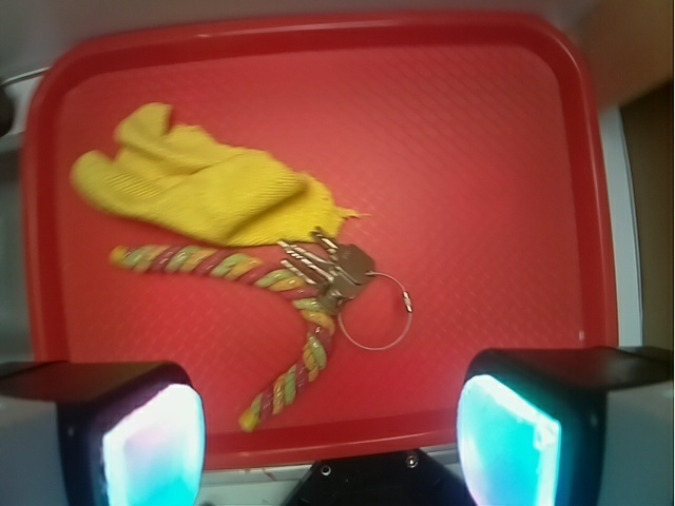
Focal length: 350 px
The silver keys at (335, 269) to the red tray at (475, 158), how far?
1: 13 centimetres
2: 24 centimetres
3: 45 centimetres
1
For this image, determine the depth of the silver keys at (335, 269).
1: 23 centimetres
2: 35 centimetres
3: 10 centimetres
4: 16 centimetres
1
how far is it the yellow cloth at (199, 189) to the spot at (413, 452)
1: 10 centimetres
2: 22 centimetres
2
How far is the spot at (587, 56) from me, looking through this camera?
1: 13 centimetres
2: 22 centimetres
2
Depth to the red tray at (475, 158), please.
1: 38 centimetres
2: 25 centimetres
3: 58 centimetres
4: 88 centimetres
2
Checking: how far is the spot at (403, 474) from the spot at (571, 225)?
1: 21 centimetres
2: 47 centimetres
1
What's the depth to the yellow cloth at (199, 189)?
1: 13 centimetres
2: 8 centimetres
3: 21 centimetres
4: 5 centimetres
3
If I drew a straight line from the spot at (296, 28) to the spot at (142, 287), how long would it be?
1: 21 centimetres
2: 36 centimetres
3: 62 centimetres
1
